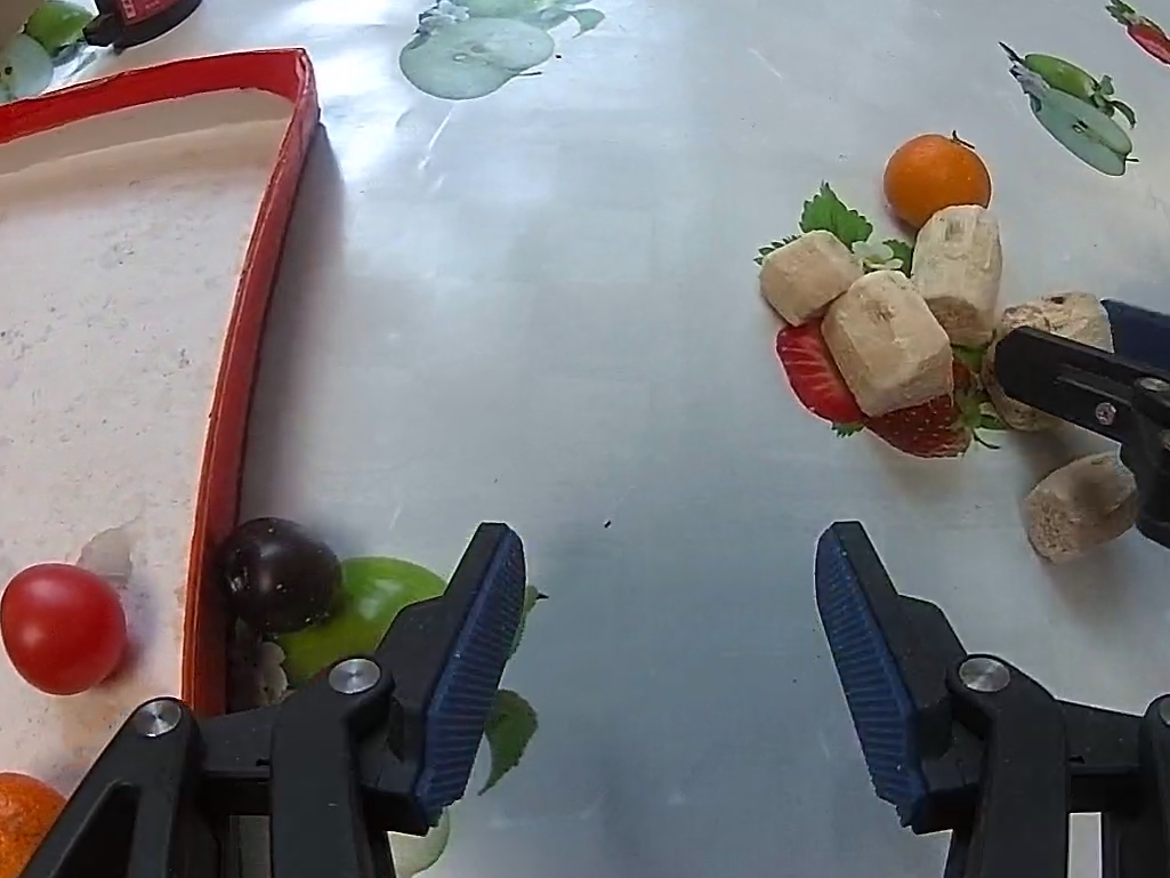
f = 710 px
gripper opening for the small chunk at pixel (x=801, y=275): 1.0 inches.
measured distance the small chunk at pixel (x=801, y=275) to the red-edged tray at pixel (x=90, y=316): 8.5 inches.
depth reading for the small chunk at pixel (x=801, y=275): 7.0 inches.
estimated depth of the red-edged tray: 6.5 inches.
